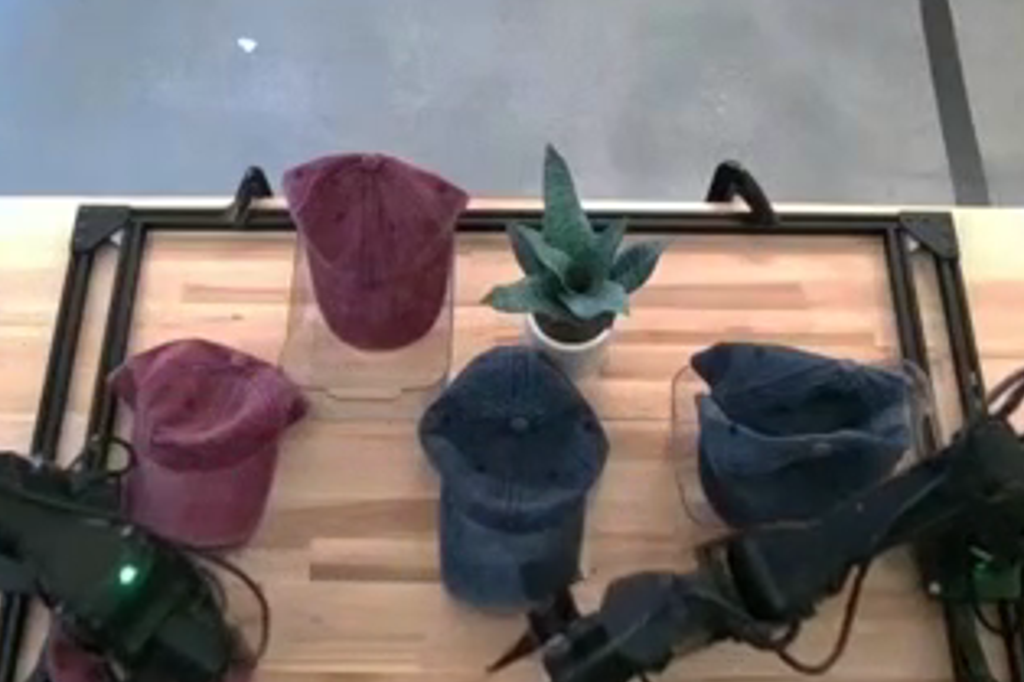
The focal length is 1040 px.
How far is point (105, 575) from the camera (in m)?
0.719
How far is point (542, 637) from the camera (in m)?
0.830
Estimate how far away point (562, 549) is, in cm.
86.0
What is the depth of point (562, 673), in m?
0.768
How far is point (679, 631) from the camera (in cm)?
71.1
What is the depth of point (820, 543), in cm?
74.3
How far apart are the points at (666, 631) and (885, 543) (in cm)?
16.1
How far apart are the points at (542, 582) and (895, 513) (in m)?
0.271
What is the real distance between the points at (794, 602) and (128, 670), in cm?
54.4
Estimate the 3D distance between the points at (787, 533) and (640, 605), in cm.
12.4
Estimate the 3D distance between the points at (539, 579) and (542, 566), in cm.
1.1
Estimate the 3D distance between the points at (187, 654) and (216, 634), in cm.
2.5
